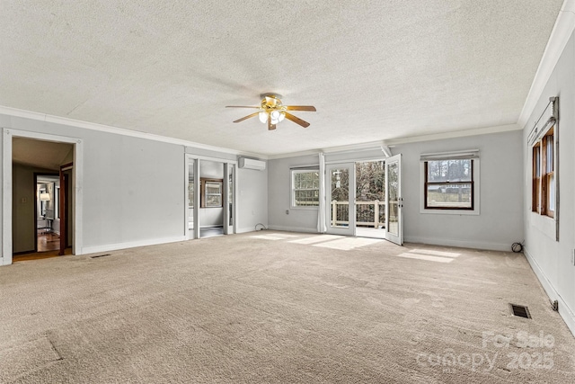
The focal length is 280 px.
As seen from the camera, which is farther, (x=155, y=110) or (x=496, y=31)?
(x=155, y=110)

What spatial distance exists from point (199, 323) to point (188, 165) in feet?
17.4

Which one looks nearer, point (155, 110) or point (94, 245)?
point (155, 110)

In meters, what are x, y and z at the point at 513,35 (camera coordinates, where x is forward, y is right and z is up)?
(2.38, 1.90, 1.32)

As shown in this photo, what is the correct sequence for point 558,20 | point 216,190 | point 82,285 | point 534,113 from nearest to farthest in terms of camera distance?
point 558,20, point 82,285, point 534,113, point 216,190

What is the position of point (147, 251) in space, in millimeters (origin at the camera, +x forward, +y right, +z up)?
(5414, -2670, -1133)

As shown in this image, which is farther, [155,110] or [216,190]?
[216,190]

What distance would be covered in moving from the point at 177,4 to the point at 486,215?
20.2 ft

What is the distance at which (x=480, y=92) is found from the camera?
3686mm

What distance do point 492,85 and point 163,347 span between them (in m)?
4.39

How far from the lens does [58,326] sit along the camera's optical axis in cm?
224

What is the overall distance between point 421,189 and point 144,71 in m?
5.69

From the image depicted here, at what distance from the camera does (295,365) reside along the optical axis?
1705 millimetres

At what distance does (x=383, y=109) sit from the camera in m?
4.38

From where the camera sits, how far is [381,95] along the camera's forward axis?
3.79 m

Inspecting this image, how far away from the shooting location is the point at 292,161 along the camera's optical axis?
28.4 ft

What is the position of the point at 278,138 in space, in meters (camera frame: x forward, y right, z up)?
(6.45, -0.21, 1.23)

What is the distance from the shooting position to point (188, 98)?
3908mm

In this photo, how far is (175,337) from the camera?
2.05 meters

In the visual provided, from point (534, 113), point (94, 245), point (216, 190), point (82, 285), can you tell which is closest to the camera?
point (82, 285)

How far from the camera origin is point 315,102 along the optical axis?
4.05m

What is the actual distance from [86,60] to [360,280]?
3809mm

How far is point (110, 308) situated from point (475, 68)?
14.3ft
